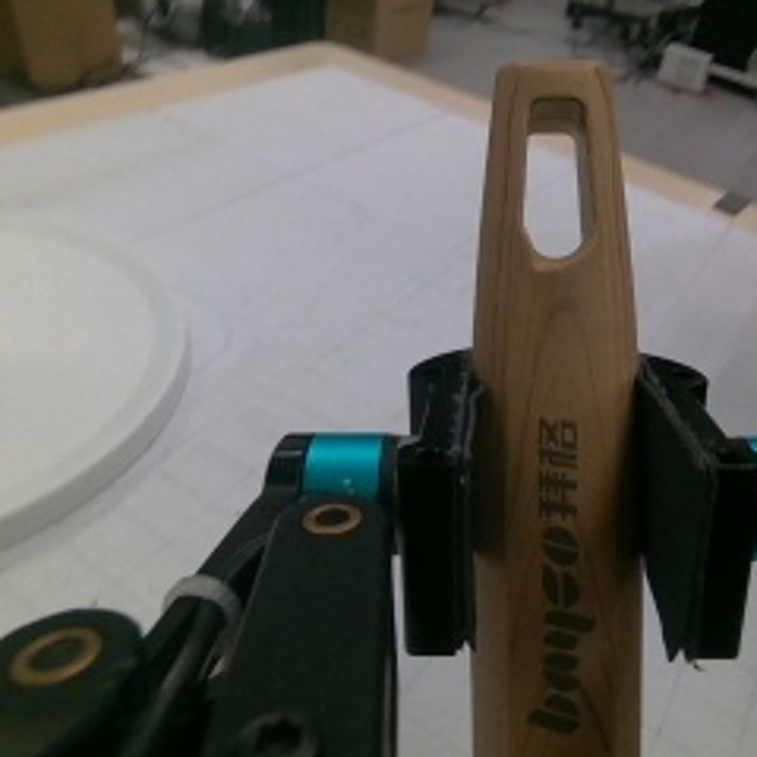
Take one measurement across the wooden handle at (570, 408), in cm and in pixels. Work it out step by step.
Physical size ≈ 1.7 cm
Endpoints: (484, 408), (632, 408)
Size in pixels = 632 - 484 = 148 px
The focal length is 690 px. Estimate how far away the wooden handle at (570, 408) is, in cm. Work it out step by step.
Distance = focal length × physical size / size in pixels = 690 × 1.7 / 148 = 7.9 cm
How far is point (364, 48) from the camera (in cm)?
240.3
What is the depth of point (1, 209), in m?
0.352
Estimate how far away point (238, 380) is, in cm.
29.0
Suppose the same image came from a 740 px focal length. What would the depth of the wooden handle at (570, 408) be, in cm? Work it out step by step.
Distance = focal length × physical size / size in pixels = 740 × 1.7 / 148 = 8.5 cm
